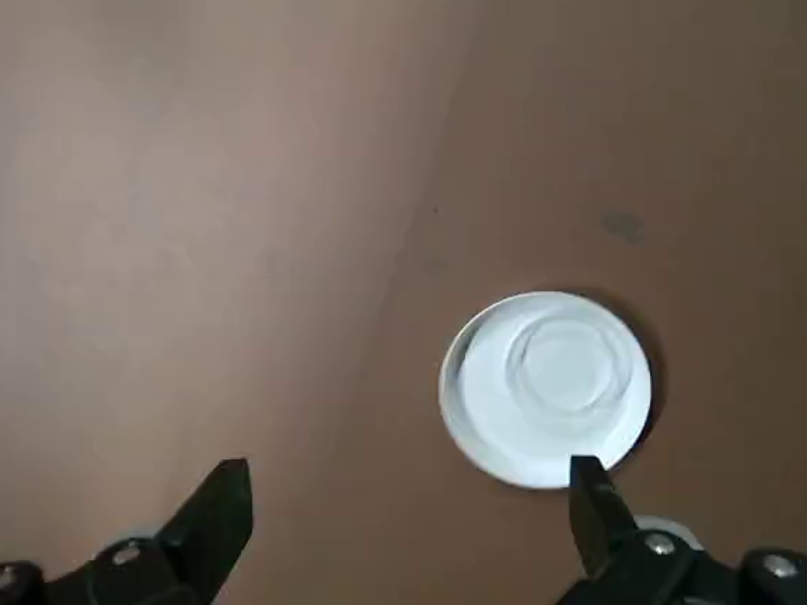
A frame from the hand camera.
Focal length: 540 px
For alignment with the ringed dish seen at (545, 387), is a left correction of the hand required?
no
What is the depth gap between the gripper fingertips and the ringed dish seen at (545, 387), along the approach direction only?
13.0 inches
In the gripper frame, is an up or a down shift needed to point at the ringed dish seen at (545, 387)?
down
